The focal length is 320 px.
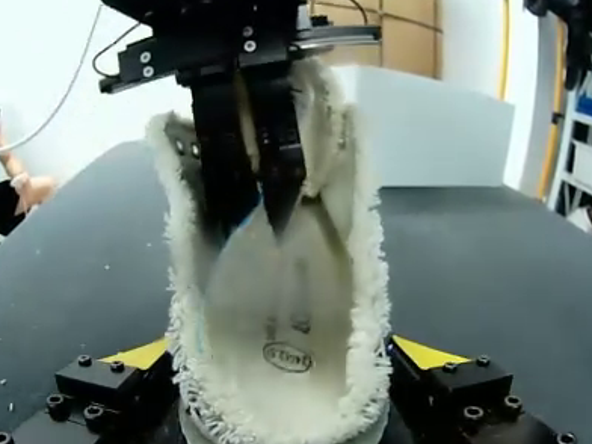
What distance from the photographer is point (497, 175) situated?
0.435 m

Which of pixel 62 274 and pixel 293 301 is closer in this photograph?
pixel 293 301

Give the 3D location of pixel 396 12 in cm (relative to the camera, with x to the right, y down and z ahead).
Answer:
(50.0, -103.2, 127.9)

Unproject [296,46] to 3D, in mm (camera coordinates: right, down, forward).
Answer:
(1, -78, 127)

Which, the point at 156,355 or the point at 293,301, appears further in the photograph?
the point at 293,301

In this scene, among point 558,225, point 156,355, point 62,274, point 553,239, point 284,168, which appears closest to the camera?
point 156,355

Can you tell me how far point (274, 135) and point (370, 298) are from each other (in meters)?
0.087

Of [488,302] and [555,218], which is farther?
[555,218]

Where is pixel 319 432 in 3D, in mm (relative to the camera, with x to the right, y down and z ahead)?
(7, 58, 74)

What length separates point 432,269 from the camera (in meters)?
0.214

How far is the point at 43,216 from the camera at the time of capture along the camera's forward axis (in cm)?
25.6

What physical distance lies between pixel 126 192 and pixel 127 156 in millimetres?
211

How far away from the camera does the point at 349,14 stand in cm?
124.3

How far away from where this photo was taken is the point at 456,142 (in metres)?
0.387

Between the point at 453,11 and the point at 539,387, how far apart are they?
202.0cm

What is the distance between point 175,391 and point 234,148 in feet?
0.358

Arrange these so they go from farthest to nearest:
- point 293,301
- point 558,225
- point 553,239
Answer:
point 558,225, point 553,239, point 293,301

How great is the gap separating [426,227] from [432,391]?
0.752 feet

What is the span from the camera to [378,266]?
4.05 inches

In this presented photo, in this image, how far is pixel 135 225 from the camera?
0.818 ft

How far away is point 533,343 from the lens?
139mm

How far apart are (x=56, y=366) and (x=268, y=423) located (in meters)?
0.109

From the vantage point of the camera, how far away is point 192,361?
0.086m
